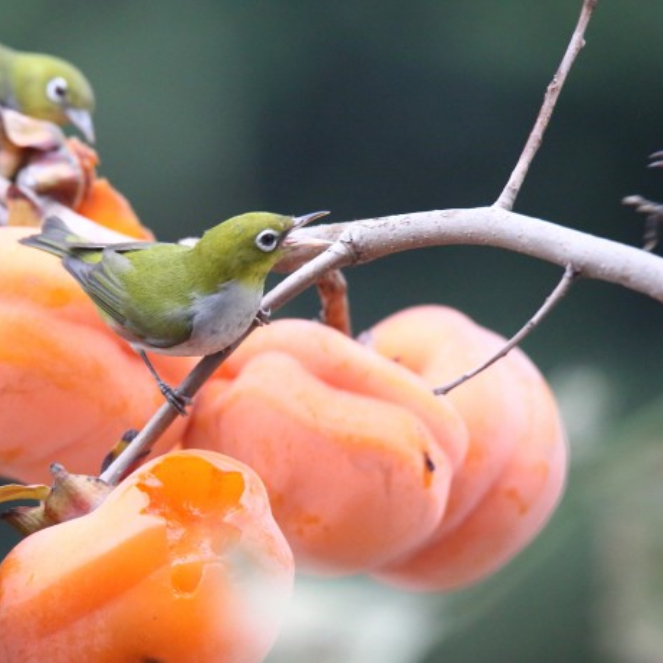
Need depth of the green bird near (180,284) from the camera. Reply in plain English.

About 69.8 cm from the camera.

